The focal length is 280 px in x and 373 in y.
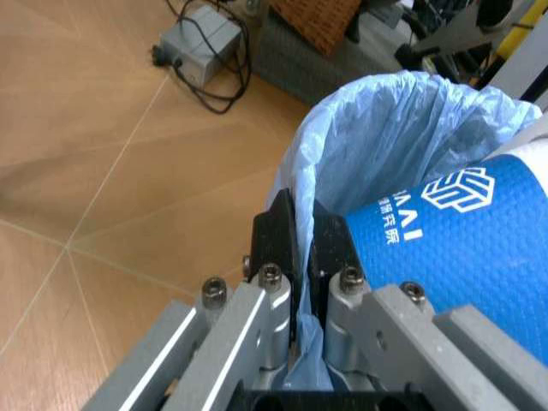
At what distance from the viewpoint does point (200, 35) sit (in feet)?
2.443

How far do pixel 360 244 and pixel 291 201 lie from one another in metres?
0.038

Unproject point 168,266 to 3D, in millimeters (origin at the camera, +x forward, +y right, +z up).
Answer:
(454, -171, -76)

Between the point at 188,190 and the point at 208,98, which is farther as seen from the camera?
the point at 208,98

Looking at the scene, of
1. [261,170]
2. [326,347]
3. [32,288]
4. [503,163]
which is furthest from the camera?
[261,170]

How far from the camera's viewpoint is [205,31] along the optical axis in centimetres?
76.3

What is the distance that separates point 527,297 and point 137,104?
664 millimetres

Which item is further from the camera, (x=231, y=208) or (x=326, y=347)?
(x=231, y=208)

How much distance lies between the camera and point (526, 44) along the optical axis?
1.526 meters

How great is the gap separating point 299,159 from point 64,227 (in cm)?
44.9

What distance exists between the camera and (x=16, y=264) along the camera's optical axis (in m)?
0.375

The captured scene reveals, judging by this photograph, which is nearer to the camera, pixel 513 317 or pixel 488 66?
pixel 513 317

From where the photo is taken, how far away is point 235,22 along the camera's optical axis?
3.052 feet

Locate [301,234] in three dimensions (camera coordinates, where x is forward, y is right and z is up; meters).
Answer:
(0.109, 0.012, -0.009)

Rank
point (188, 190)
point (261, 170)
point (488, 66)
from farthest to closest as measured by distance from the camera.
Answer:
point (488, 66)
point (261, 170)
point (188, 190)

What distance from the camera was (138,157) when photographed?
536mm

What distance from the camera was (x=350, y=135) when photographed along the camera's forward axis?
166mm

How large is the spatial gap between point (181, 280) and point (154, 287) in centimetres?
4.1

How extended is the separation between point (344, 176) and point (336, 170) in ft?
0.034

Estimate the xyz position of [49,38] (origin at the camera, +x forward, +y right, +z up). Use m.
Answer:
(0.600, -0.488, 0.273)

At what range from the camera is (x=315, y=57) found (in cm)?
81.5

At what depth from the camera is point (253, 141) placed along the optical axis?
69.2 cm
